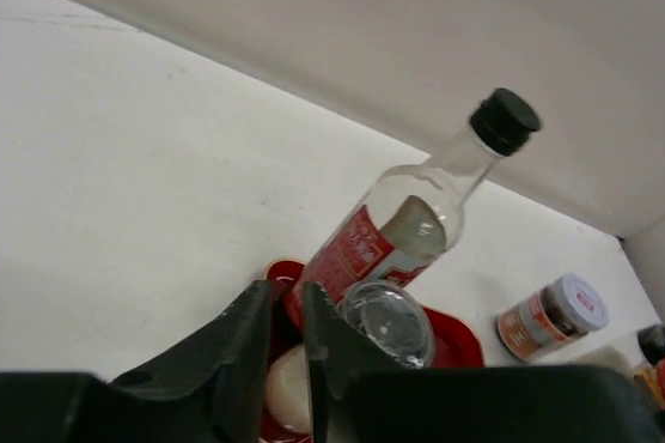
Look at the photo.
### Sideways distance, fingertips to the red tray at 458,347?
right: 0.167 meters

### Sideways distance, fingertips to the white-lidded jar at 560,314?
right: 0.264 meters

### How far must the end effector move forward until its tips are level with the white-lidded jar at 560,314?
0.154 meters

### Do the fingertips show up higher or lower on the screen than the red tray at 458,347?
higher

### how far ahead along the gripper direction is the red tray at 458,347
0.136 meters

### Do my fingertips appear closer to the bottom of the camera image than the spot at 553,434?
no

